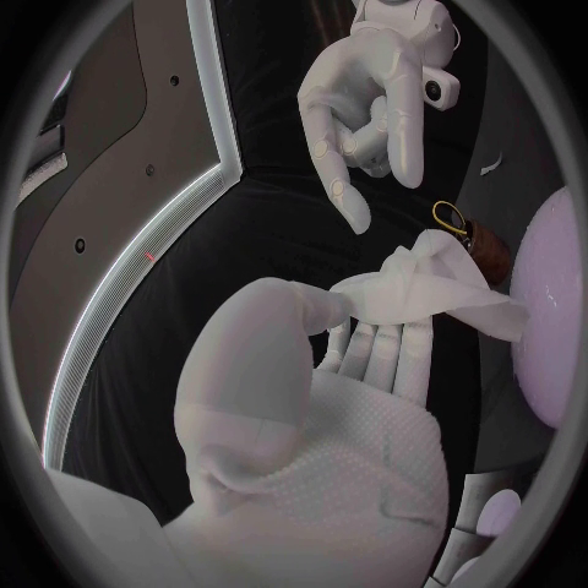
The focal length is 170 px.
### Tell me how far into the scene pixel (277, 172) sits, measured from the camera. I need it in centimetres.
About 132.2 cm

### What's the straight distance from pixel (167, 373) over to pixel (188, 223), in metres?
About 0.978 m

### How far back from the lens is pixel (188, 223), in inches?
About 44.8 in

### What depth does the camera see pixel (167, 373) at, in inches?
About 23.1 in

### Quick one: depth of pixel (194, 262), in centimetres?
About 90.7 cm

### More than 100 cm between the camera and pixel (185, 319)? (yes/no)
No

